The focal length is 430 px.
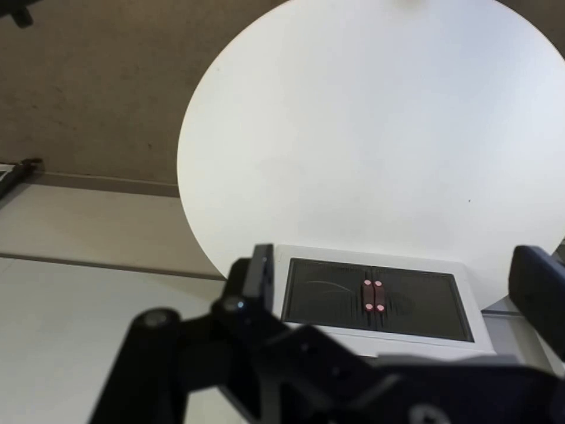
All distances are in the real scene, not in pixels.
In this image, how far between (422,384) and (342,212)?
945mm

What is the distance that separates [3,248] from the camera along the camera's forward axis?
1595mm

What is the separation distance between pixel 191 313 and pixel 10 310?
1.766ft

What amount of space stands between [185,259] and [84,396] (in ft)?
1.815

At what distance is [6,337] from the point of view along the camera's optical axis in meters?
1.256

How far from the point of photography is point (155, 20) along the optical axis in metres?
1.593

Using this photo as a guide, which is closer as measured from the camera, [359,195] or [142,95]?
[359,195]

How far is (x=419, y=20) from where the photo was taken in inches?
30.83

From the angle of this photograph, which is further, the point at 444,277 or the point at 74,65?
the point at 74,65

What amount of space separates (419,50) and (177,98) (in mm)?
1158

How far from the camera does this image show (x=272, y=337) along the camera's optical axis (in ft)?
0.326

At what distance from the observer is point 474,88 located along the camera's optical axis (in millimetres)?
831

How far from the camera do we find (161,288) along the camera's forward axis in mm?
1408

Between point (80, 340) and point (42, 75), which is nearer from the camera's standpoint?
point (80, 340)

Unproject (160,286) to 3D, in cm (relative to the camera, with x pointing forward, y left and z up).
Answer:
(141.8, 39.0, -24.0)

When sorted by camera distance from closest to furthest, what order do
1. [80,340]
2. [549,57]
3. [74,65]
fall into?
[549,57] < [80,340] < [74,65]

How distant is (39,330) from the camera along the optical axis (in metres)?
1.274

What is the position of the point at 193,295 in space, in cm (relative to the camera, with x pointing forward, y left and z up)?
(138.1, 27.9, -26.3)

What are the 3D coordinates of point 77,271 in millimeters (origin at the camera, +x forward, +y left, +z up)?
(1483, 680, -199)

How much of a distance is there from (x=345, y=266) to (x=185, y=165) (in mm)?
449

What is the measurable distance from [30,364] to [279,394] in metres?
1.317

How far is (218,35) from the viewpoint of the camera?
1585 millimetres

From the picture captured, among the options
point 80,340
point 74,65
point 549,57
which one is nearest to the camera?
point 549,57
